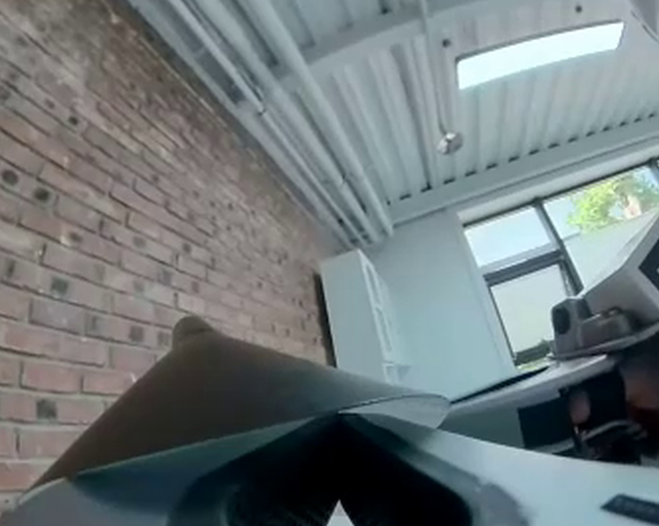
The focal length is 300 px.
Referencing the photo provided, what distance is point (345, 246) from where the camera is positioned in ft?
9.432

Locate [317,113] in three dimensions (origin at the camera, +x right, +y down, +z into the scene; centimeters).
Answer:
(-6.8, -83.7, 157.7)

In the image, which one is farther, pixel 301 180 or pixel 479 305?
pixel 479 305

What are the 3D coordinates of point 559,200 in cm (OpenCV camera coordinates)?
(256.1, -70.7, 282.9)

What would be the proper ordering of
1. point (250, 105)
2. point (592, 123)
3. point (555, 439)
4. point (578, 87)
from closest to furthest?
point (555, 439)
point (250, 105)
point (578, 87)
point (592, 123)

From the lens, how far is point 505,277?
2804mm

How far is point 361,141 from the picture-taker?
7.600ft

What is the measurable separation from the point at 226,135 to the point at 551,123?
2.897 metres

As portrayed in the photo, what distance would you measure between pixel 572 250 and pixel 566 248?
67mm

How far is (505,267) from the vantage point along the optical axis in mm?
2818

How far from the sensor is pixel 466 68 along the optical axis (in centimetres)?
139.7

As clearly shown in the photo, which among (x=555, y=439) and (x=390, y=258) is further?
(x=390, y=258)

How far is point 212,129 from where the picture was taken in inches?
48.48

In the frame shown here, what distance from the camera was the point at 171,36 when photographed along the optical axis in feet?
3.526

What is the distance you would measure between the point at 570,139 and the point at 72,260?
3.935m

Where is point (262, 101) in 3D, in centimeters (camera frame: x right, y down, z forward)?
(-35.7, -85.5, 146.1)

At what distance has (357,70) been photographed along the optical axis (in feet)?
5.741

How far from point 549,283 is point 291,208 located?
8.678 feet

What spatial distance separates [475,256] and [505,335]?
0.876m

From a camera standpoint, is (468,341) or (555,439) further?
(468,341)

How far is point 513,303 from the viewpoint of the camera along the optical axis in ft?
8.874

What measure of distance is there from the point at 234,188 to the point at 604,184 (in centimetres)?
388.0

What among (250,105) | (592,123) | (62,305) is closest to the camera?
(62,305)
